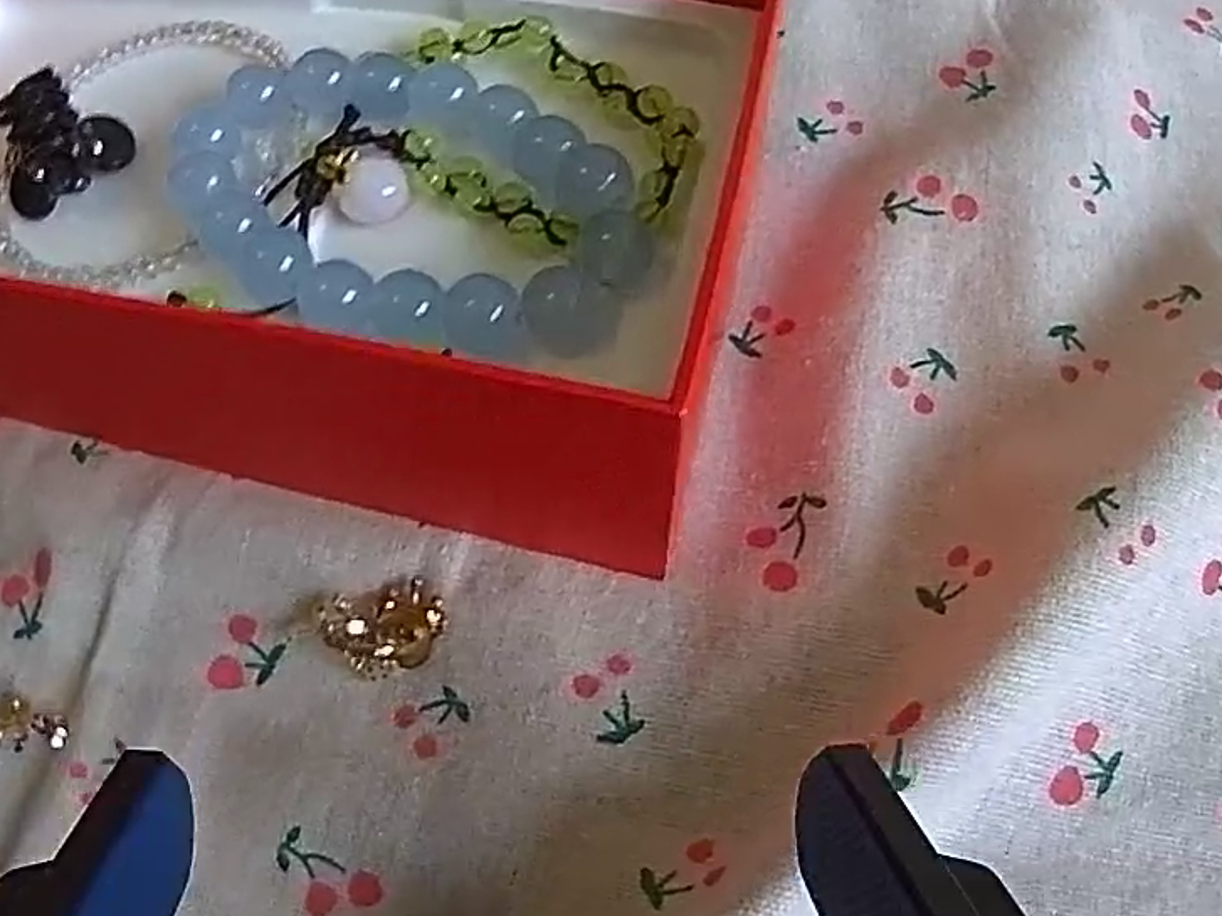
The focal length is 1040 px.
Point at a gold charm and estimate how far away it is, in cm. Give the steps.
Pixel: (385, 629)
Edge pixels: (325, 643), (444, 616)
Apparent size = sqrt((444 - 325)^2 + (643 - 616)^2) = 122 px
True size: about 2.1 cm
Depth = focal length * true size / apparent size = 1040 * 2.1 / 122 = 17.9 cm
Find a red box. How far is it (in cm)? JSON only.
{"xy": [515, 454], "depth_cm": 13.8}
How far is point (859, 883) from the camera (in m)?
0.094
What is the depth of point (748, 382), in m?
0.177
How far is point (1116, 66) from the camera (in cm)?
18.7
